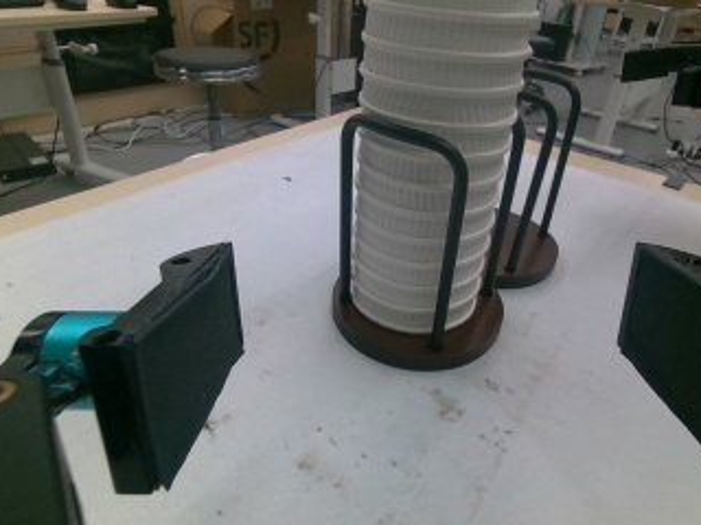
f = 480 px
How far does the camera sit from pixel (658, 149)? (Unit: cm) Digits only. 259.0
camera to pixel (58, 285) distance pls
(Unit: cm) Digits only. 31.7
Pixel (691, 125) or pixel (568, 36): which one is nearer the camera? pixel (691, 125)
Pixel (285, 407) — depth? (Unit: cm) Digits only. 24.0
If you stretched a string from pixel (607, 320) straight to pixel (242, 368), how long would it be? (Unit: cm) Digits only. 23.4
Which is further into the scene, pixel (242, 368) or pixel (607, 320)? pixel (607, 320)
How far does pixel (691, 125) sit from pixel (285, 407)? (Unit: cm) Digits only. 344.9
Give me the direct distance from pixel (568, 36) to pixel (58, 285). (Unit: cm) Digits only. 441.1
